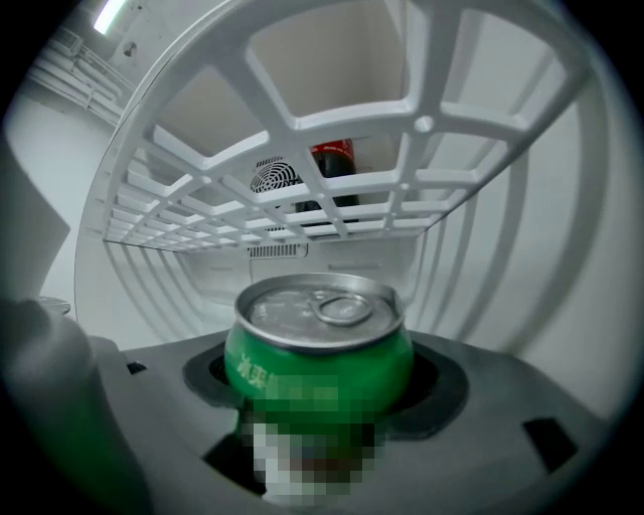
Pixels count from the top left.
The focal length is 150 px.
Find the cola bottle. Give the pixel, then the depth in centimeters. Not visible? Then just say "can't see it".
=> [331, 162], 12.6cm
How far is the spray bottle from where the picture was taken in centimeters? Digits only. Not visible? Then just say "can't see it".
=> can't see it
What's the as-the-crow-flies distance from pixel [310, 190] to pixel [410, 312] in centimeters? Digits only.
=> 15.6
